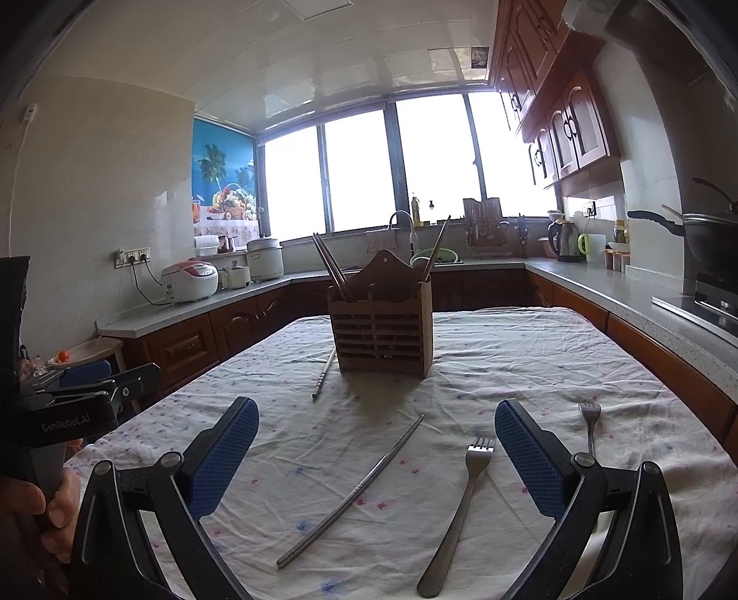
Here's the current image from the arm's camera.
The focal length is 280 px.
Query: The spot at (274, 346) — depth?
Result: roughly 0.622 m
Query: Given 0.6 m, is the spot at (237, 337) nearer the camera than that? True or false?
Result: false
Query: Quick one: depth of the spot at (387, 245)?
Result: roughly 2.119 m
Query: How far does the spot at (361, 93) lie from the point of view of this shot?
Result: roughly 1.891 m
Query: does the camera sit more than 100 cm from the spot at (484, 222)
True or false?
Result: true
